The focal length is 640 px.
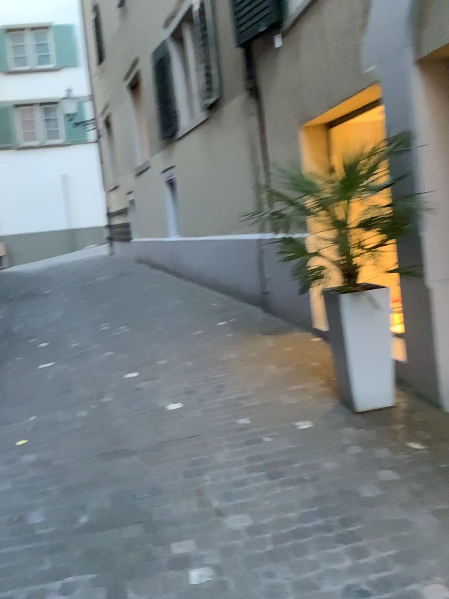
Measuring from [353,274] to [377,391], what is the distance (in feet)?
2.27

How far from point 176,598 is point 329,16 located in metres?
3.67

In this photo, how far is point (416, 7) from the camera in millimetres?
3371

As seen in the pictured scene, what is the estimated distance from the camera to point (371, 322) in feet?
12.1

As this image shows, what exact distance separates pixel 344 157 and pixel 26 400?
2.76 metres

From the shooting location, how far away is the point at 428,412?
3.66m

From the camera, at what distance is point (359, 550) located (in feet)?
7.97

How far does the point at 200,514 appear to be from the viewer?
9.19ft

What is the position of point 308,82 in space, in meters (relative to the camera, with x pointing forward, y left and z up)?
(4.64, -0.62, 1.60)

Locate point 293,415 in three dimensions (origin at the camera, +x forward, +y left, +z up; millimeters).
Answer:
(3842, -407, -684)

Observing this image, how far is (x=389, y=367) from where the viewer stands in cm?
380

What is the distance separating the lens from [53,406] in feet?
14.4

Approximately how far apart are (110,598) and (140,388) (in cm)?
239

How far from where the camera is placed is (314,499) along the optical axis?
2.84m

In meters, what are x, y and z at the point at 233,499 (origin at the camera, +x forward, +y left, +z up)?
(2.90, -0.04, -0.89)

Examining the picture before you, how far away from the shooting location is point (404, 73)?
360 centimetres
